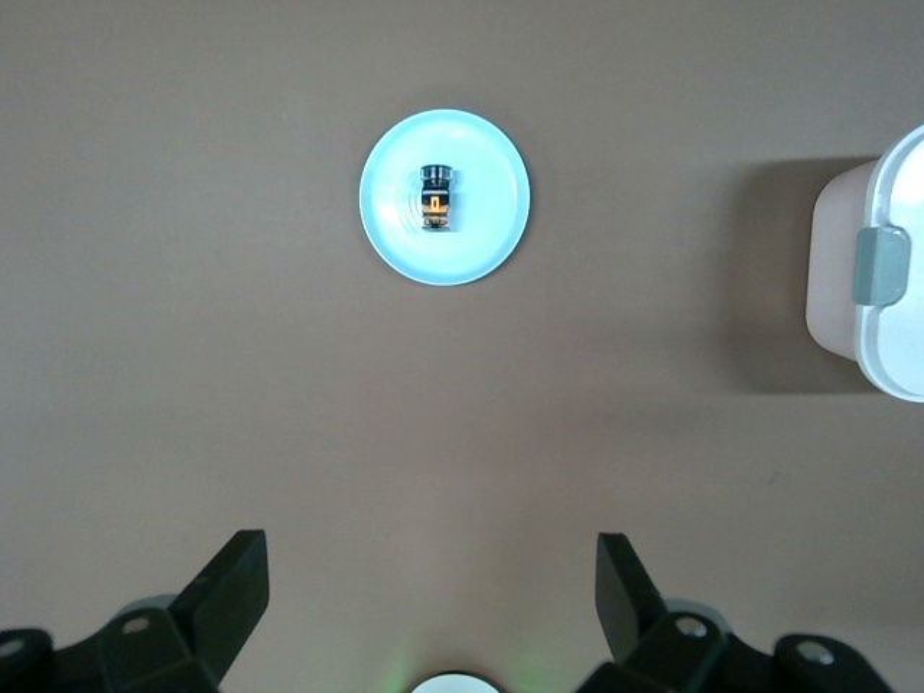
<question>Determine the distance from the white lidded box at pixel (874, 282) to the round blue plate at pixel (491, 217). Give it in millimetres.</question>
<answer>359</answer>
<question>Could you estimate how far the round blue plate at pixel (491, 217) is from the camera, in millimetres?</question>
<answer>615</answer>
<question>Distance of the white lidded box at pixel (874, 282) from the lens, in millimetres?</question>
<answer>464</answer>
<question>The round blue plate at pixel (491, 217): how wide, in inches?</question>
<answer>7</answer>
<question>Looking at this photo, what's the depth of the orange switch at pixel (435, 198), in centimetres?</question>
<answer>59</answer>
